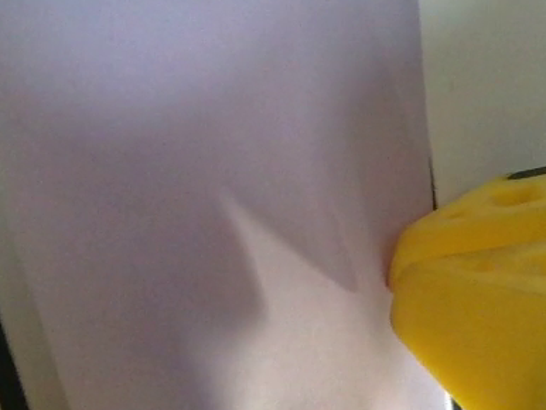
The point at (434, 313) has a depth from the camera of 10 cm.
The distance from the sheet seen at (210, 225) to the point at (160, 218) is 1 cm.
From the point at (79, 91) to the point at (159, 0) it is 2 cm.
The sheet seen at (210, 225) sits 10 cm from the camera.
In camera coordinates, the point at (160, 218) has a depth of 10 cm.
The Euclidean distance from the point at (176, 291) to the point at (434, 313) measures 5 cm.
